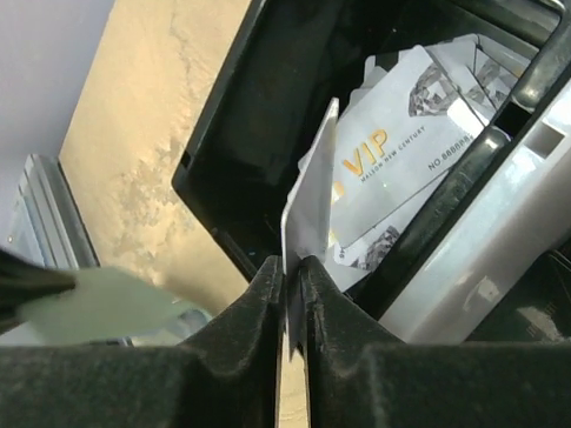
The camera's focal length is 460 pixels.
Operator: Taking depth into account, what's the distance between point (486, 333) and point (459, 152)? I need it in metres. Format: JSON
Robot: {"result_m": 0.073}
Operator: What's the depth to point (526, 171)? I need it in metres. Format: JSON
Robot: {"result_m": 0.111}
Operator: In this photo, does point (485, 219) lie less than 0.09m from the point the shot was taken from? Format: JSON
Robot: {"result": false}
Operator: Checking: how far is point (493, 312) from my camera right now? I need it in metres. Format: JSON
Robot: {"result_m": 0.178}
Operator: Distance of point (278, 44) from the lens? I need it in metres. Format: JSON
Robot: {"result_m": 0.194}
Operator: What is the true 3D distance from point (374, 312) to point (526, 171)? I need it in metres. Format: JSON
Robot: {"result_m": 0.060}
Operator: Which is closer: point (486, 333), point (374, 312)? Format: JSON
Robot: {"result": "point (374, 312)"}
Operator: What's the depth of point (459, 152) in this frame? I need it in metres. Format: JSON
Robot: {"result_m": 0.188}
